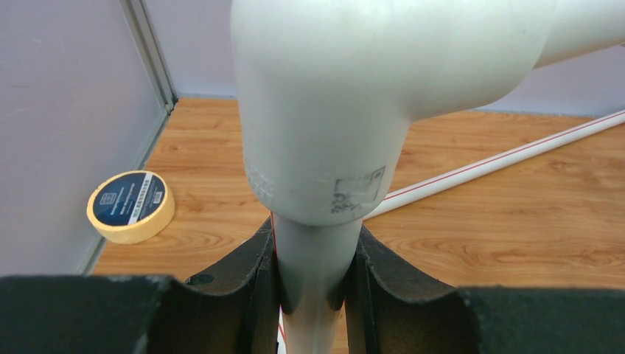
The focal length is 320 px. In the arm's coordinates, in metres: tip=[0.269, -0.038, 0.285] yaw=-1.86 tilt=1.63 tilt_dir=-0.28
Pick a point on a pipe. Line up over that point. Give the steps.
Pipe: pixel (409, 195)
Where the gripper would land: below the picture
Error right in the picture ≈ 0.148 m
Error up in the picture ≈ 0.224 m
Picture right, in the arm's axes = (cos(yaw), sin(yaw)) = (cos(-1.86), sin(-1.86)) = (-0.285, -0.958)
Picture up, in the arm's axes = (-sin(yaw), cos(yaw)) = (0.958, -0.285)
Move = error right × picture right + error up × picture up = 0.148 × (-0.285, -0.958) + 0.224 × (0.958, -0.285) = (0.172, -0.206) m
Target = tip + move = (0.269, -0.038) + (0.172, -0.206) = (0.441, -0.244) m
Distance to move = √(0.172² + (-0.206)²) = 0.268 m
Lined up to begin with (within 0.02 m)? 0.268 ≥ 0.02, so no
